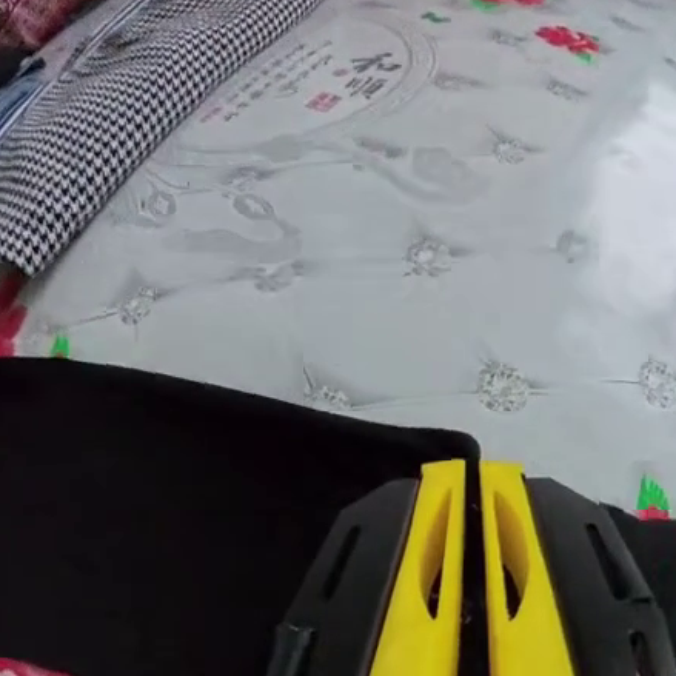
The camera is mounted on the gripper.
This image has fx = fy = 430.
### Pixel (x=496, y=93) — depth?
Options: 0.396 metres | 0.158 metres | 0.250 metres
0.396 metres

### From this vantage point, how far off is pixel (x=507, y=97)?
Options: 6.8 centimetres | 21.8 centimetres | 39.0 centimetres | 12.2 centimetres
39.0 centimetres

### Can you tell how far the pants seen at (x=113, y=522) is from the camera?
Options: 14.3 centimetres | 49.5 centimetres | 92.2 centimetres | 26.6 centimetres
26.6 centimetres

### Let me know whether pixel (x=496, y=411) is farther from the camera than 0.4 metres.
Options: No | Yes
No

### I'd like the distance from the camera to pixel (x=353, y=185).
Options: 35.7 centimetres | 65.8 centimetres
35.7 centimetres

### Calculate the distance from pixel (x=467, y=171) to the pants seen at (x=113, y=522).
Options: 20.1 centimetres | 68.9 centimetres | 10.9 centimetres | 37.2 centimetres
37.2 centimetres

